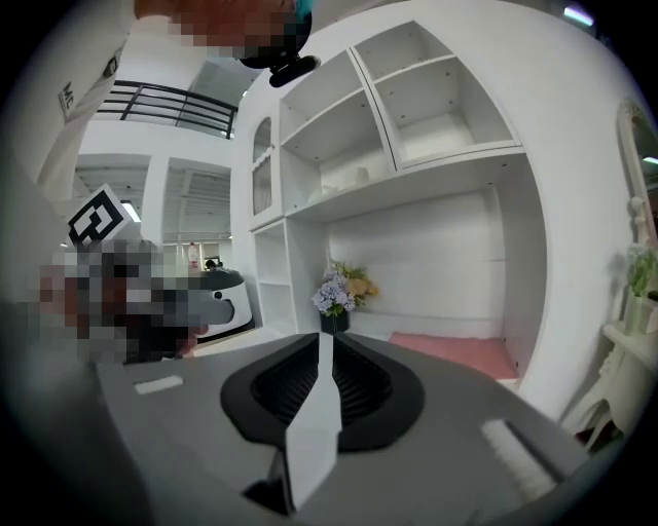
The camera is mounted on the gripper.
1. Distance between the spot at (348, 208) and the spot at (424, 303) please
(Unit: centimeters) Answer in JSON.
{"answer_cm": 44}
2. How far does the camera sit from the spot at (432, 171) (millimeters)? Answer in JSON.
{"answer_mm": 270}
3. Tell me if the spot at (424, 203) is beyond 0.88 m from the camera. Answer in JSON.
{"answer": false}
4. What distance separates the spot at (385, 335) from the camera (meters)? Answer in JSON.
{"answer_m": 0.57}
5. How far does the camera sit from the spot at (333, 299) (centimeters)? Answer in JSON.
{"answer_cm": 52}
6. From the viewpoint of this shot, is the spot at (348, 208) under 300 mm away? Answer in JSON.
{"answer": false}
